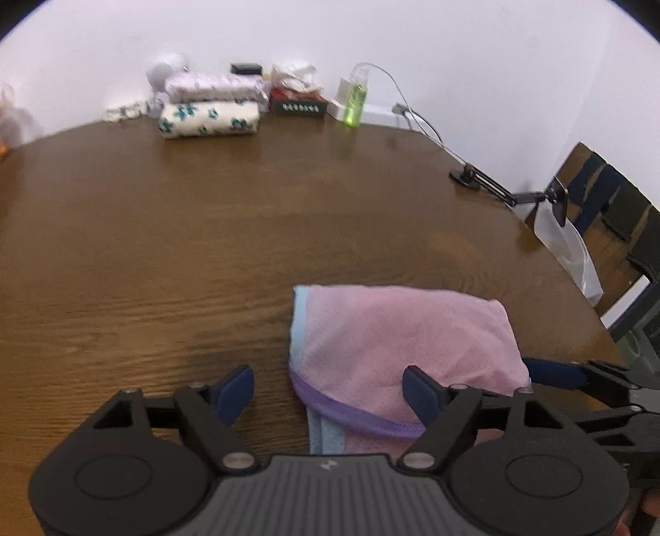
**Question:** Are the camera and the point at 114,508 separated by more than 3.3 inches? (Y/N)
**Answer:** N

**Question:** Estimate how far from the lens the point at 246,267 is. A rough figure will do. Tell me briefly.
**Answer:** Depth: 9 inches.

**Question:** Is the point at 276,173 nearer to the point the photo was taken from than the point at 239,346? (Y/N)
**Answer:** N

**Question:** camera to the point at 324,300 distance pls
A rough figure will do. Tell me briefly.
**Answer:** Approximately 8 inches.

